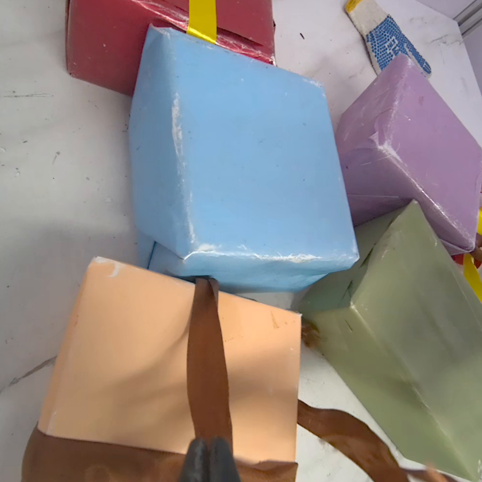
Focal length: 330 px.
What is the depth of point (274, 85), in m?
0.217
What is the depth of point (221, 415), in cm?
15.3
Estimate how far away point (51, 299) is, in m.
0.201
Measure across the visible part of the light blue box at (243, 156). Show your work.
Real size ≈ 14.1 cm
Edges: (131, 164), (336, 151)
Size in the image = sqrt((336 - 131)^2 + (164 - 151)^2) = 205 px
